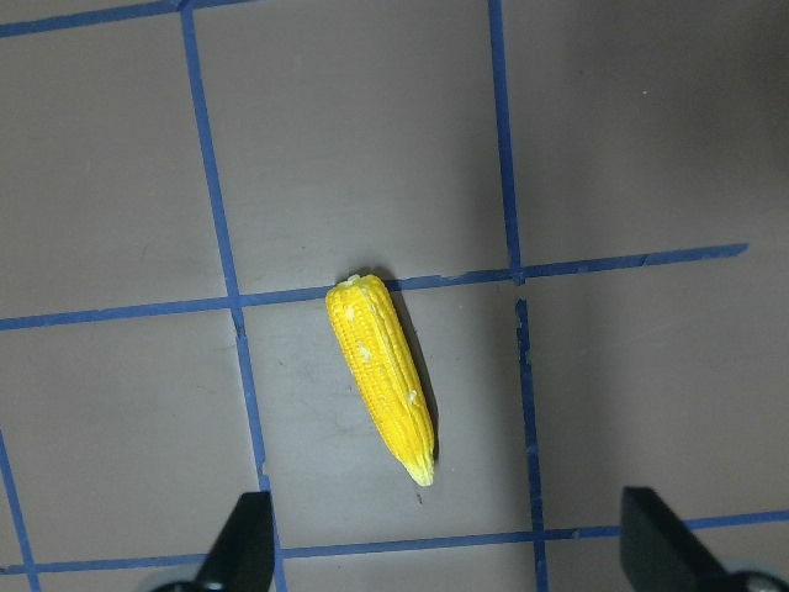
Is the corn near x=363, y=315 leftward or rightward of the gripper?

left

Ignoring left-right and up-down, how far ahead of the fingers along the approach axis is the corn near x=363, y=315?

Approximately 0.269 m.

